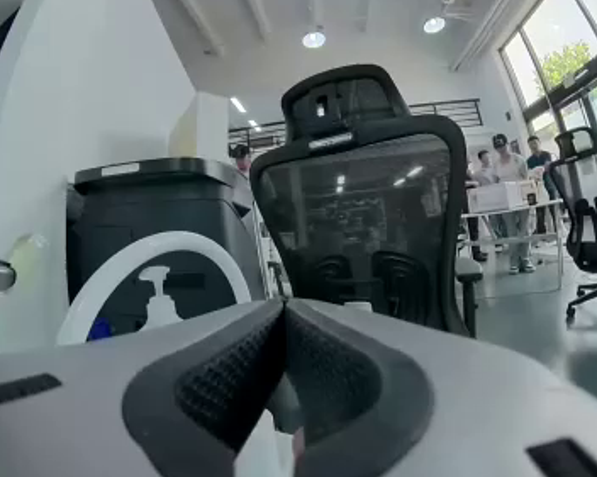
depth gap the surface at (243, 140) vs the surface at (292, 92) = 18 ft
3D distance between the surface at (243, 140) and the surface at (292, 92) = 20 ft
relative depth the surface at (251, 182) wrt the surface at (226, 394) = 2 ft
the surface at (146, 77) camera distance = 6 ft
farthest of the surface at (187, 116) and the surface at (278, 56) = the surface at (278, 56)
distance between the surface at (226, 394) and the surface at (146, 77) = 9 ft
